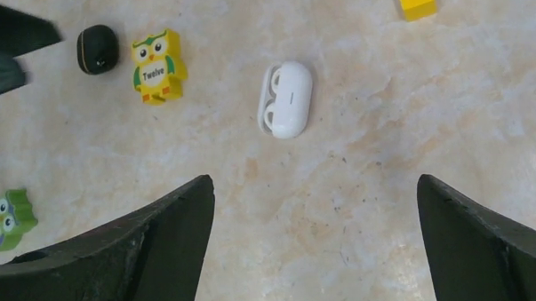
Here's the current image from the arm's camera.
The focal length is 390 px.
Actual length of the white charging case, please.
(A) 0.02 metres
(B) 0.03 metres
(C) 0.01 metres
(D) 0.07 metres
Answer: D
How far is the white charging case from where the picture was taken?
(A) 0.60 metres
(B) 0.33 metres
Answer: B
